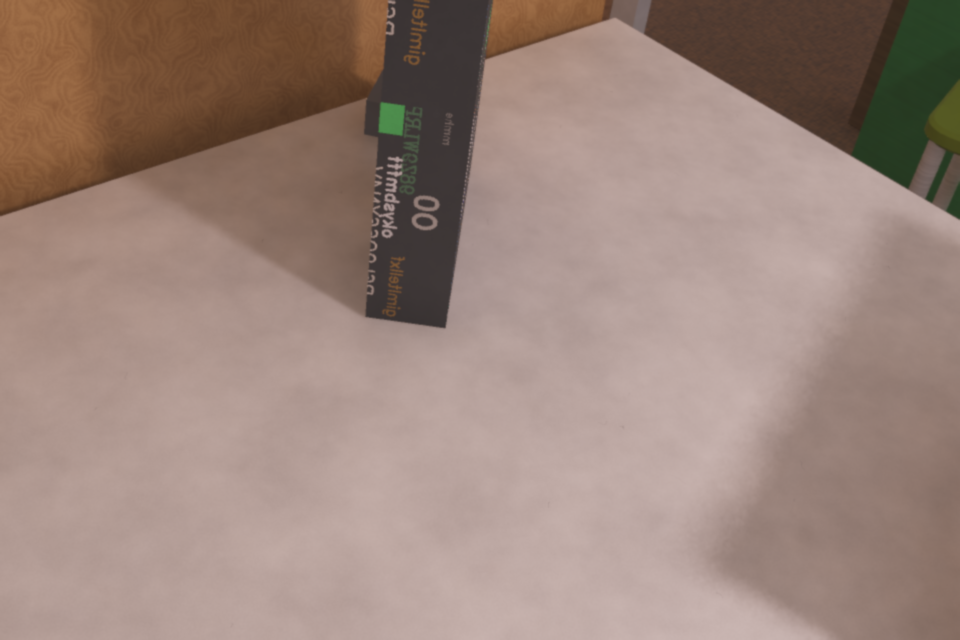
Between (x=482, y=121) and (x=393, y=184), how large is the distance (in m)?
0.286

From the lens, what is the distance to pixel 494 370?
2.473 feet

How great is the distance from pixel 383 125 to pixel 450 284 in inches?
4.67

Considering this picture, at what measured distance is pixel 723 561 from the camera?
2.162 ft

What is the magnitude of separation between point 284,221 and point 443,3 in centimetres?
26.2

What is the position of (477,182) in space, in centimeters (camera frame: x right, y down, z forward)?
(-0.2, -10.4, 91.0)

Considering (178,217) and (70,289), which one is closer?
(70,289)

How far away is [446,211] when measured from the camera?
28.26 inches

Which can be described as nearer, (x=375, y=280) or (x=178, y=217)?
(x=375, y=280)

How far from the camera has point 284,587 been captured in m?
0.613

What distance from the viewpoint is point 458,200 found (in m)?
0.712

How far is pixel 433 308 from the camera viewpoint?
2.517ft

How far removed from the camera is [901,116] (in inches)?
91.71

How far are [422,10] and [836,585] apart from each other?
1.253 ft

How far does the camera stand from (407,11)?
2.089 feet

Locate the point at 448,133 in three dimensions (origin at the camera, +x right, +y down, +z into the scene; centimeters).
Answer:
(-1.8, -10.6, 68.3)

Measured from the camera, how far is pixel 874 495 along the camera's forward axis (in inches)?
27.97

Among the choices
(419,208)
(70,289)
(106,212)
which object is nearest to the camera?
(419,208)

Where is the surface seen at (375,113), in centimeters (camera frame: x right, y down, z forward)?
(-8.1, -15.9, 92.8)

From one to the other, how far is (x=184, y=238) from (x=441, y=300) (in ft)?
0.622

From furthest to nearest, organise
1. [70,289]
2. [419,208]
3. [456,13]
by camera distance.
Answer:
[70,289], [419,208], [456,13]

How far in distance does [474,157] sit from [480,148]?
1.5 cm

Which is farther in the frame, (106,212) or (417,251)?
(106,212)
